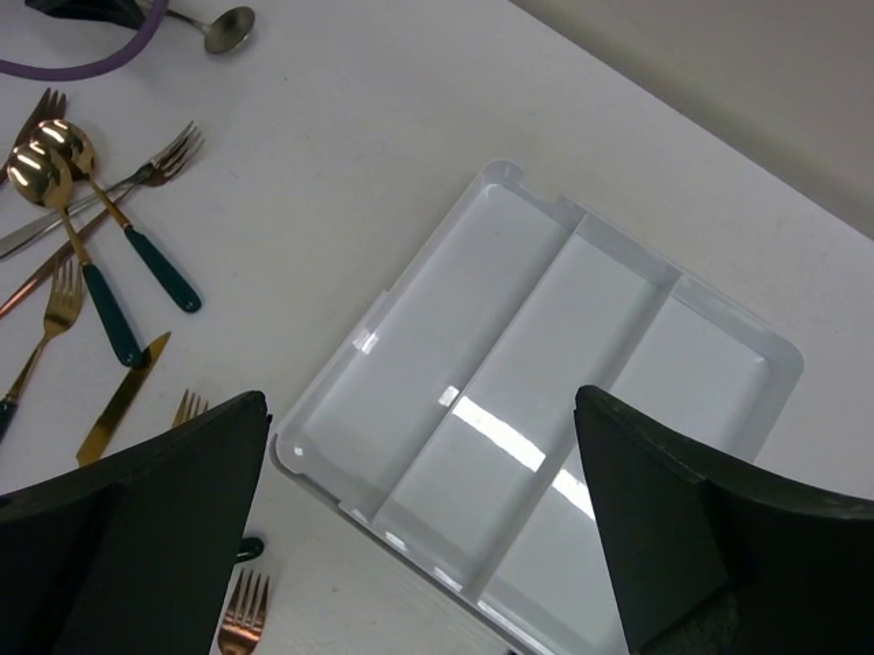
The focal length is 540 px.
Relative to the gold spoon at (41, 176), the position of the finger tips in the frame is lower.
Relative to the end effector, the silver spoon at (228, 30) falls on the left.
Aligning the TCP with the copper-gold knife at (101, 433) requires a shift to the left.
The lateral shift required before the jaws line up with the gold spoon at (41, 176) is 11.1 inches left.
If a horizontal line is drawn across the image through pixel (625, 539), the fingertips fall above it.
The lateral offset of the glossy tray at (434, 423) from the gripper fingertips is 0.1 inches right.
